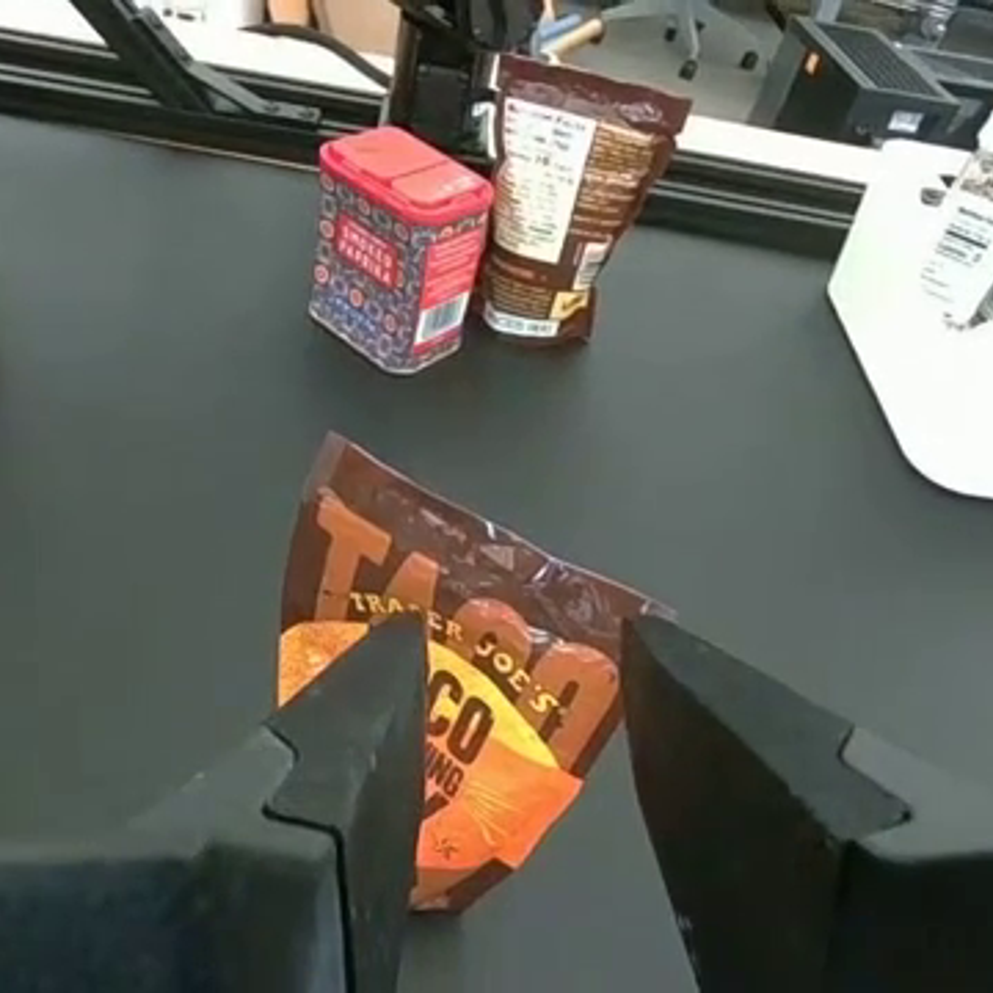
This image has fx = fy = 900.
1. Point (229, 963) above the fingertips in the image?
No
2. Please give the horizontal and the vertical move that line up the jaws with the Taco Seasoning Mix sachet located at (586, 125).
Right 4.8 centimetres, then up 7.1 centimetres
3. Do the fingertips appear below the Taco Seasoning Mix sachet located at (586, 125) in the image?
Yes
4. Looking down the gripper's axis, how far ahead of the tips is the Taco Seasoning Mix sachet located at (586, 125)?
~29.8 centimetres
